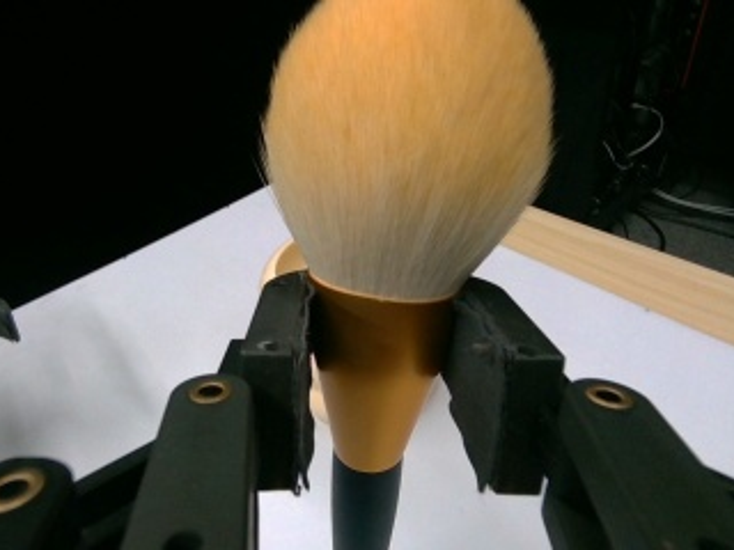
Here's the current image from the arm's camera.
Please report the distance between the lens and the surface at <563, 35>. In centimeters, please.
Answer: 120
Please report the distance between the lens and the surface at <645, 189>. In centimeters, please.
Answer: 155
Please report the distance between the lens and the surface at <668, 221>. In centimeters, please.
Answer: 156
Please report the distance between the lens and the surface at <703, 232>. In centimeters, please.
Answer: 150
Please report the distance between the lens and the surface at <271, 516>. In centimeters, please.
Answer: 27
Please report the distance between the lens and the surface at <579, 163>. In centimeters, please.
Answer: 134
